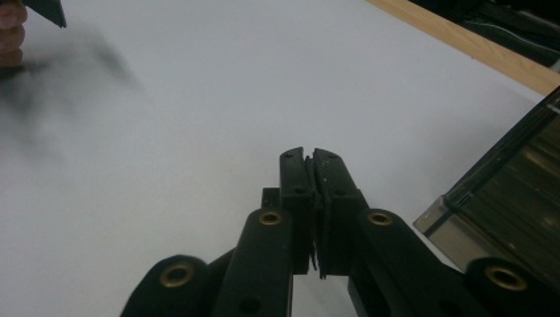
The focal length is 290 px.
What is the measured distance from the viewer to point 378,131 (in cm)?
26.1

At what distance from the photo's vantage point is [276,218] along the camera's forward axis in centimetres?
7.1

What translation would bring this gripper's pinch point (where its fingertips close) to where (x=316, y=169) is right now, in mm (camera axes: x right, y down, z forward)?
(3, -3, -18)

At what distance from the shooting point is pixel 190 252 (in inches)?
7.49

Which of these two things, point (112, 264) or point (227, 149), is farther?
point (227, 149)

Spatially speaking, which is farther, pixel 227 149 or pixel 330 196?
pixel 227 149

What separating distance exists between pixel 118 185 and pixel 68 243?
4.9 cm

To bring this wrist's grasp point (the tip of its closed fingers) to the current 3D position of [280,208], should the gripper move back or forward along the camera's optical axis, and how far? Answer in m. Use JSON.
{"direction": "back", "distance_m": 0.032}

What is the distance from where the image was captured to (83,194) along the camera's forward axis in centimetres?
21.3

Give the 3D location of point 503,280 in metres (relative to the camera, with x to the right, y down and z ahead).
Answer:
(0.043, 0.024, 0.055)

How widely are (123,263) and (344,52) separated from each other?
0.300 meters

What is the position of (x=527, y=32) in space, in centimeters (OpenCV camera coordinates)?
(130.2, -66.1, 149.8)

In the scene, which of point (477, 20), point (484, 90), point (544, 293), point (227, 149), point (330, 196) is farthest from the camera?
point (477, 20)

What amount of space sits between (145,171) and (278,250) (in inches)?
7.81

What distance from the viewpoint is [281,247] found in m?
0.061

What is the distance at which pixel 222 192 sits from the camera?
219 millimetres

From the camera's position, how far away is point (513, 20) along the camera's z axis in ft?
5.135

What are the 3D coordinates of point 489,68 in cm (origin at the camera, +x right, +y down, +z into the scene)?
(23.8, -10.2, 32.3)

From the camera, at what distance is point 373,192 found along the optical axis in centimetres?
22.3

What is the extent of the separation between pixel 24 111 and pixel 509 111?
460 mm

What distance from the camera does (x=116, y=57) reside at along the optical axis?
12.34 inches

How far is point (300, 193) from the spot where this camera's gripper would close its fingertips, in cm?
3.2

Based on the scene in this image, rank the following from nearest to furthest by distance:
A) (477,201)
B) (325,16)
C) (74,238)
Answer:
(477,201) → (74,238) → (325,16)

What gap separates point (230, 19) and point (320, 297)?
0.340m

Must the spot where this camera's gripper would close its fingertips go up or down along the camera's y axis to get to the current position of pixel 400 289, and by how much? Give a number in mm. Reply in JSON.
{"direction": "down", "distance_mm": 17}

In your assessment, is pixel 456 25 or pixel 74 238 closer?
pixel 74 238

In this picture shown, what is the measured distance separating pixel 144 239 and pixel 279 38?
26.6cm
